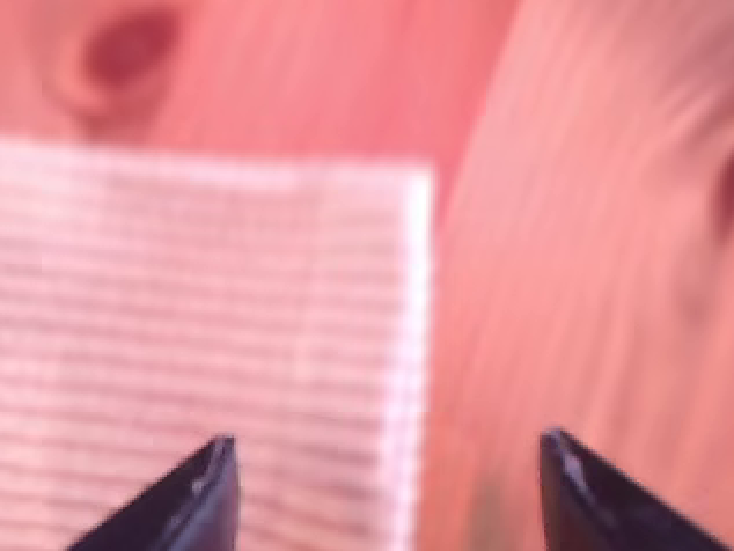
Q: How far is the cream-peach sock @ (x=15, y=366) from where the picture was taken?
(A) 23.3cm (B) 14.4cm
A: B
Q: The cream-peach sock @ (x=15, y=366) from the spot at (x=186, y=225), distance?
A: 3.0cm
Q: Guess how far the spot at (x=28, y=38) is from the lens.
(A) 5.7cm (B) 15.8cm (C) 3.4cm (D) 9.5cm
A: B
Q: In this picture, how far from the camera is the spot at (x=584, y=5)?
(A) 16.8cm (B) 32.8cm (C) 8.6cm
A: A
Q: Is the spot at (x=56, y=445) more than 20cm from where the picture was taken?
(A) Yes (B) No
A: B
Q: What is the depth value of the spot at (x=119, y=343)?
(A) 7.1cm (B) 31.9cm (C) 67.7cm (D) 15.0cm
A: D
